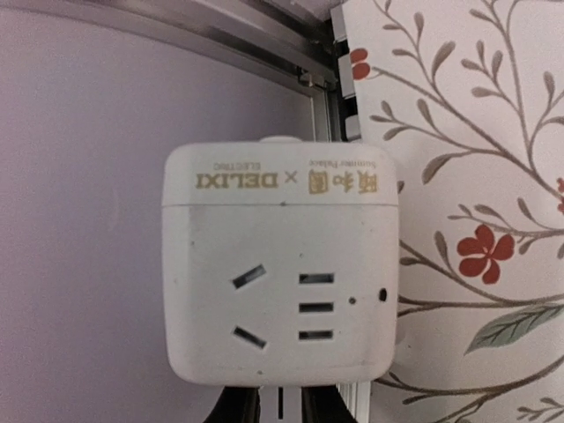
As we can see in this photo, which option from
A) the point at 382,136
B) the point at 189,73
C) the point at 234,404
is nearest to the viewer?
the point at 234,404

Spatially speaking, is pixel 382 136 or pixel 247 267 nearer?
pixel 247 267

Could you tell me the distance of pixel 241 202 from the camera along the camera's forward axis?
2.50 inches

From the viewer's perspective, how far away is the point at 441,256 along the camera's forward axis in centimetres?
7.5

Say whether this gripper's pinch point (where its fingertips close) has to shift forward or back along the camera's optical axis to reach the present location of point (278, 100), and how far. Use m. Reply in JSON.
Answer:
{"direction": "forward", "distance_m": 0.057}

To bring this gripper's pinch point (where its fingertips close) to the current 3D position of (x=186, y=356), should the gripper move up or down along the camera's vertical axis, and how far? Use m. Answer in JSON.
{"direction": "up", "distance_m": 0.018}

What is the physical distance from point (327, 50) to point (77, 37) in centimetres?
11.2

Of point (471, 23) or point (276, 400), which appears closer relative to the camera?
point (471, 23)

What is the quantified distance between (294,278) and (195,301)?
0.074 ft

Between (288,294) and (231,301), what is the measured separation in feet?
0.041

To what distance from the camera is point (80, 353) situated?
7.4cm

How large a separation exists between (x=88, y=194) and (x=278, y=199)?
6.4 centimetres

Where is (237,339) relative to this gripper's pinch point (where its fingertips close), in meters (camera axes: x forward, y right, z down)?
(-0.031, -0.010, -0.023)

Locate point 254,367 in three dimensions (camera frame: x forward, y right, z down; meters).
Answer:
(0.061, -0.006, 0.036)

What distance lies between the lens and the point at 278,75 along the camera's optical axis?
0.468 feet

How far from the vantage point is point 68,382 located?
6.9 centimetres

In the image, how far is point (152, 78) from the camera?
10.1 centimetres

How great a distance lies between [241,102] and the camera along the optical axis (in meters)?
0.132

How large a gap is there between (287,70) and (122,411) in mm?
166

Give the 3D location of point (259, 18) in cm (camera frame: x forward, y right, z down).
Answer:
(11.0, -0.8, -7.9)

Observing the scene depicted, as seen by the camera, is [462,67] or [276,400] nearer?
[462,67]

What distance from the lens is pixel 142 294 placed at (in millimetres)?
93

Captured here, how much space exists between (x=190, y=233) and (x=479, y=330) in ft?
0.260

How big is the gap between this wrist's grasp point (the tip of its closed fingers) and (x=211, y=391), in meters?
0.039

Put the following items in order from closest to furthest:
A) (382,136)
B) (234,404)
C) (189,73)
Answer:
(234,404) → (382,136) → (189,73)

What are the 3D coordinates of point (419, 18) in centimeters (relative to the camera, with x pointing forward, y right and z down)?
(7.7, 4.5, -6.1)

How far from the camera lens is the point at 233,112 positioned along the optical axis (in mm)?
128
